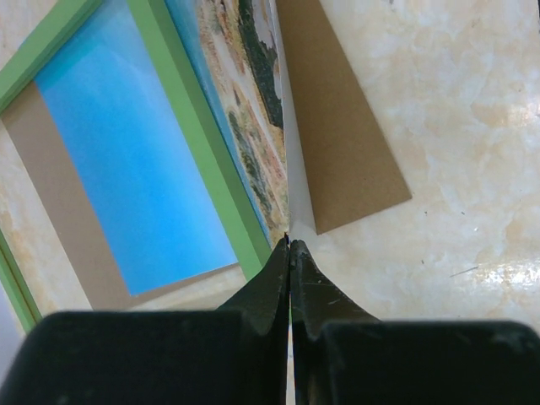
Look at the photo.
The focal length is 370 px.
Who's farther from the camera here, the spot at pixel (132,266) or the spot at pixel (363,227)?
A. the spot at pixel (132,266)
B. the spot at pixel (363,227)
A. the spot at pixel (132,266)
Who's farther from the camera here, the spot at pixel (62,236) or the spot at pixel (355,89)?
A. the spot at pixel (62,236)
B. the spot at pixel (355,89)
A. the spot at pixel (62,236)
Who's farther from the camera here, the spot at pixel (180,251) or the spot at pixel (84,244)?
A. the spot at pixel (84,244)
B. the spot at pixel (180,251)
A. the spot at pixel (84,244)
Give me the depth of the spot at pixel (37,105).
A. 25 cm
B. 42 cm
B. 42 cm
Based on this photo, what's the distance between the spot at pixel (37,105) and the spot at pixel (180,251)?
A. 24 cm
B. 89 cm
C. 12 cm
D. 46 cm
A. 24 cm
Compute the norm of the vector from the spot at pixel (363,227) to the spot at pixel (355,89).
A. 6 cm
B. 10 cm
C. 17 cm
B. 10 cm
